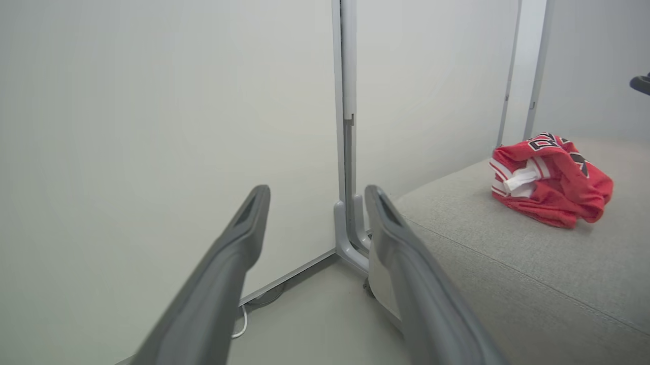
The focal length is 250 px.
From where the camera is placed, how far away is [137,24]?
0.401 metres

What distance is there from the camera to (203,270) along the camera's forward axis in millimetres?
67

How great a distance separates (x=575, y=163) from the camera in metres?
0.354

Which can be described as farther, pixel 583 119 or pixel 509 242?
pixel 583 119

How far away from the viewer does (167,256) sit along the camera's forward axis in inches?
20.43

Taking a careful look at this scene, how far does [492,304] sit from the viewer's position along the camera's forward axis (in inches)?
13.59

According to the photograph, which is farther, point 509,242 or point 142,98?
point 142,98

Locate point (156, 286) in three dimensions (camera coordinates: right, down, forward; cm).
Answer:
(-36.0, 24.2, 52.0)

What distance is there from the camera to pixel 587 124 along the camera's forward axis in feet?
3.343

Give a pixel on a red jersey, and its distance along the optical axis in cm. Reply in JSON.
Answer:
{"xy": [551, 180], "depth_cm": 38.5}

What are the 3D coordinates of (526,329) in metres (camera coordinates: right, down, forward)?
(0.264, 0.204, 0.310)

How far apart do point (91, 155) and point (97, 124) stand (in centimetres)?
5.5

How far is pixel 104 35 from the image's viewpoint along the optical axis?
0.380 meters

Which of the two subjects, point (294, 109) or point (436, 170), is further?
point (436, 170)

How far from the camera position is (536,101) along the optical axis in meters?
1.175

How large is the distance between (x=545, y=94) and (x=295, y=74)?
1.250m

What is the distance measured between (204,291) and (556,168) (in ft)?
1.661

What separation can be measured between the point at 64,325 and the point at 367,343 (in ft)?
2.069
